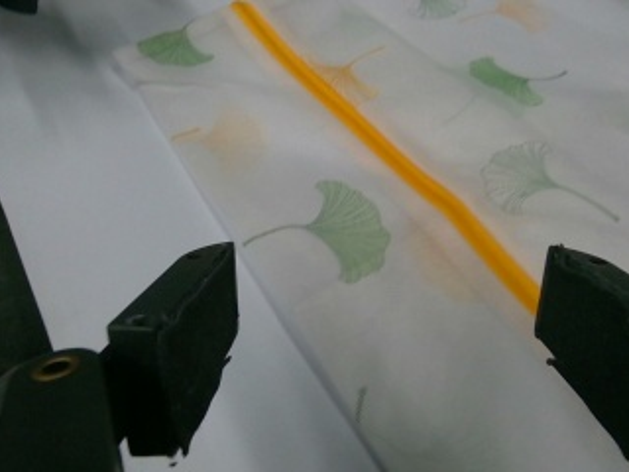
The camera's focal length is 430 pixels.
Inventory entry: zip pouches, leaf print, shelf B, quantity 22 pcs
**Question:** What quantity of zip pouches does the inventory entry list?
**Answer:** The entry lists 22 pcs.

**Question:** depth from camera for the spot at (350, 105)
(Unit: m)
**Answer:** From the lens, the spot at (350, 105) is about 0.231 metres away.

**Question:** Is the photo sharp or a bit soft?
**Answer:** The photo is a bit soft and grainy, with dull lighting.

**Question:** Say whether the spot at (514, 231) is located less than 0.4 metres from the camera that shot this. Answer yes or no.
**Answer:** yes

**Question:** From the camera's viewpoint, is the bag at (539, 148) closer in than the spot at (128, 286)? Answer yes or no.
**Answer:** no

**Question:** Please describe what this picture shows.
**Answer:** A translucent, leaf-printed plastic item with an orange strip across it lies on a white surface, with dark gripper fingers in the foreground.

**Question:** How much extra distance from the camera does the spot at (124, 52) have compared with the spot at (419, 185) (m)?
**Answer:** The difference in camera distance, the spot at (124, 52) minus the spot at (419, 185), is 0.073 metres.

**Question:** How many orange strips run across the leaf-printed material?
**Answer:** There is one orange strip.

